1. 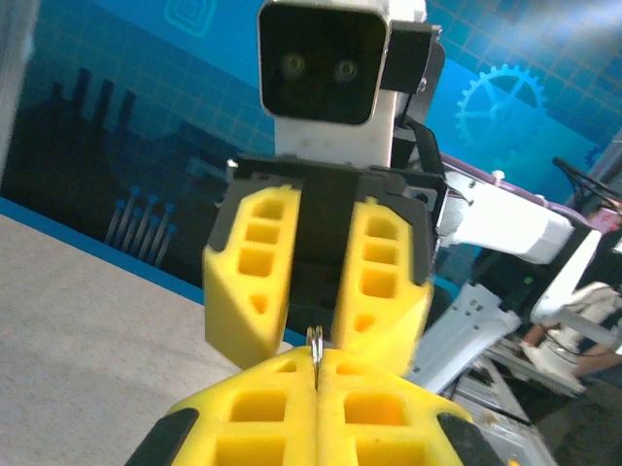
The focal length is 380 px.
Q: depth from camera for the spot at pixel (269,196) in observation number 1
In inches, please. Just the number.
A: 5.3
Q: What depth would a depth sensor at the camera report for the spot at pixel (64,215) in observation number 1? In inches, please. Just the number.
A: 29.7
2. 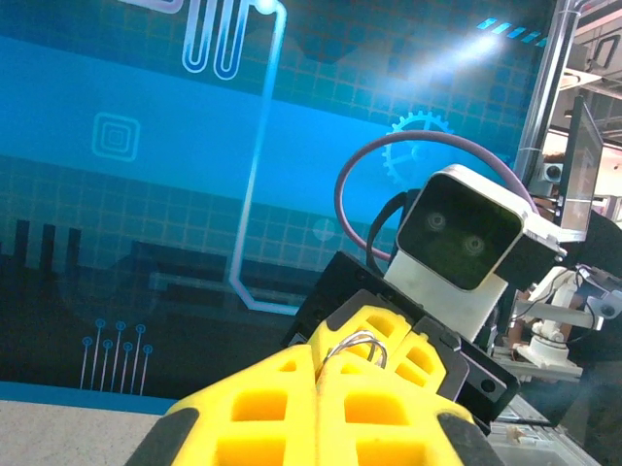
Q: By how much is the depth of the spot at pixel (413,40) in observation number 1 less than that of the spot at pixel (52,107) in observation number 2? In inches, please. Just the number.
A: 19.9
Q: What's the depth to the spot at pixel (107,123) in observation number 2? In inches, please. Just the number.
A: 25.5
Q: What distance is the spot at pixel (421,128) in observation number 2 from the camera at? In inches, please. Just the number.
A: 28.6
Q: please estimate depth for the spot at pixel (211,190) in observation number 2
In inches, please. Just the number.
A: 27.1
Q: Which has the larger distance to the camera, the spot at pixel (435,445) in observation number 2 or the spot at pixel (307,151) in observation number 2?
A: spot at pixel (307,151) in observation number 2
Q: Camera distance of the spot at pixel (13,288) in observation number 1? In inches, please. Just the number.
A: 21.7
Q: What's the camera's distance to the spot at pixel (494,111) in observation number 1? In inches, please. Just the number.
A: 25.8
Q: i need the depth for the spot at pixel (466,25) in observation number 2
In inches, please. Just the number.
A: 27.9
